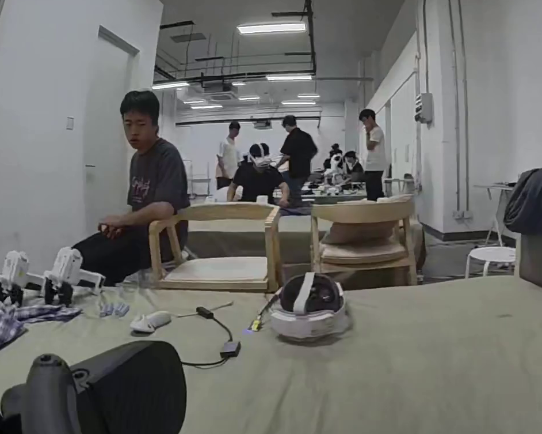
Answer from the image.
Relative to the camera, is the spot at pixel (417, 38) nearer than the spot at pixel (104, 208)? Yes or no?
Answer: no
what depth is the spot at pixel (126, 207) at
Answer: 3.45 m
Estimate how far the spot at pixel (530, 131) lies from the spot at pixel (470, 50) in the physical scene.
Answer: 1.38 m
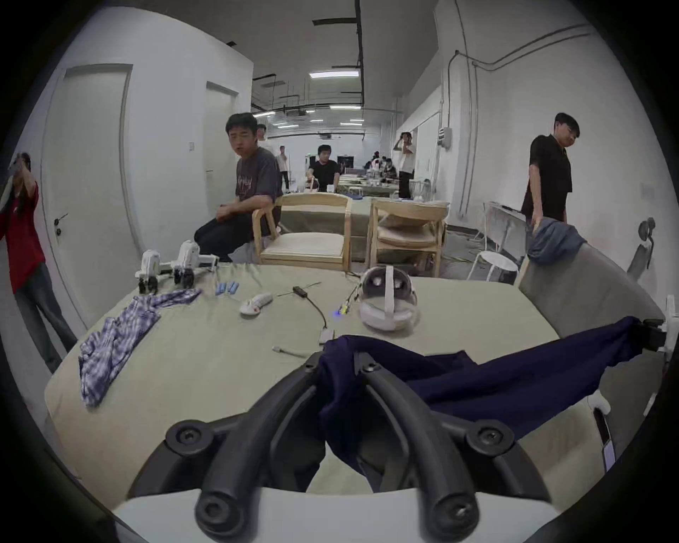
Relative to the camera, is the spot at pixel (456, 253) nearer than the spot at pixel (431, 234)? Yes or no?
Answer: no
what depth is the spot at pixel (343, 225) at
Answer: 1.79 m
Estimate how far the spot at pixel (473, 211) lies from the spot at pixel (365, 284) in the physical scene.
Answer: 3.41 m
